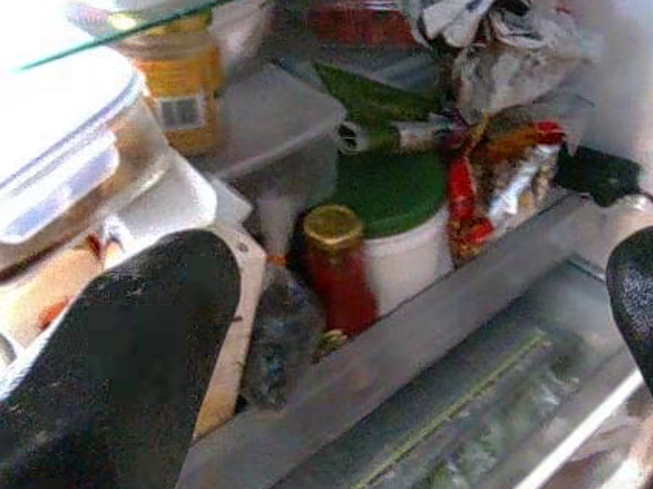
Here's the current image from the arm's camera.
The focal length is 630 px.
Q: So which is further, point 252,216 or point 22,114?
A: point 252,216
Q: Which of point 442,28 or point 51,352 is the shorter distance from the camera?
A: point 51,352
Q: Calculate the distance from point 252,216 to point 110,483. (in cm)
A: 33.8
